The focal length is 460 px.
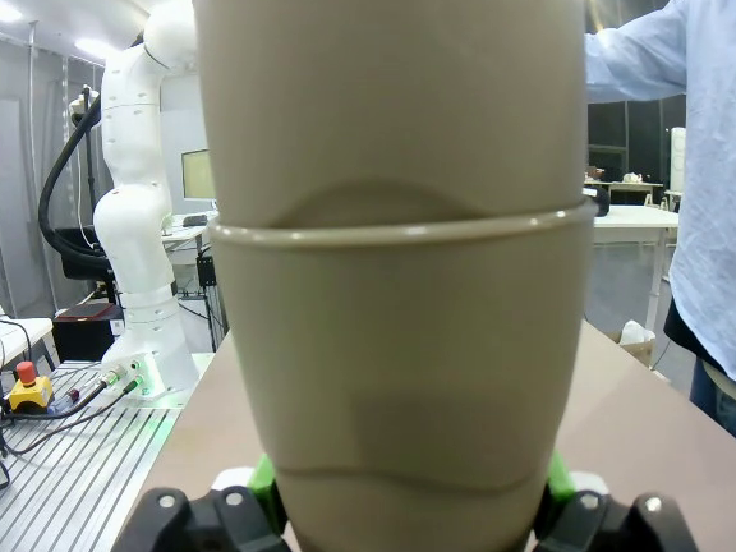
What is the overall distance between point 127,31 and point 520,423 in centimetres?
504.3

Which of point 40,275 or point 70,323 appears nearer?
point 70,323

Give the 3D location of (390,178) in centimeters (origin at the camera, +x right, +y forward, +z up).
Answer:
(0.3, 6.6, 1.4)

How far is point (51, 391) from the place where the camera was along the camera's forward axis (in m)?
0.756

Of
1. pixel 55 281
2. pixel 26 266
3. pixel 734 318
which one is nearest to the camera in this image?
pixel 734 318

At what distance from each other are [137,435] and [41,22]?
4170mm

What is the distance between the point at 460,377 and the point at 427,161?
3.6 cm

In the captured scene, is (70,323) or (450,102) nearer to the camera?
(450,102)

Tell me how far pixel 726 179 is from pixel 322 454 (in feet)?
1.934

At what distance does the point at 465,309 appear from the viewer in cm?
7.0

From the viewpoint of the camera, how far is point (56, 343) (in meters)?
2.011

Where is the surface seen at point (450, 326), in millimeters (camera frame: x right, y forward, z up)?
(13, 71, -8)

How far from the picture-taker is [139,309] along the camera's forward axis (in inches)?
30.28

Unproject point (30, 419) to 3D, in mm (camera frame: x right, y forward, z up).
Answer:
(-655, 684, -272)

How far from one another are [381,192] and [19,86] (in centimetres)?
462.8

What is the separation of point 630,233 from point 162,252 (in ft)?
5.868

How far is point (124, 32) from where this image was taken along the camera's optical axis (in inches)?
145.76

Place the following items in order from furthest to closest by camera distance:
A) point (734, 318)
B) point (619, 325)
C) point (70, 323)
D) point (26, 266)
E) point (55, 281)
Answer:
point (55, 281) > point (26, 266) > point (619, 325) > point (70, 323) > point (734, 318)

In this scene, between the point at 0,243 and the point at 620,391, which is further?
the point at 0,243

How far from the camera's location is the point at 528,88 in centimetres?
6.4

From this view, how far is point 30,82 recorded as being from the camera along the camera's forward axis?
3.149 metres

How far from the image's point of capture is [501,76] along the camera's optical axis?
62 millimetres

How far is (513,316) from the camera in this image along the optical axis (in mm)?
73
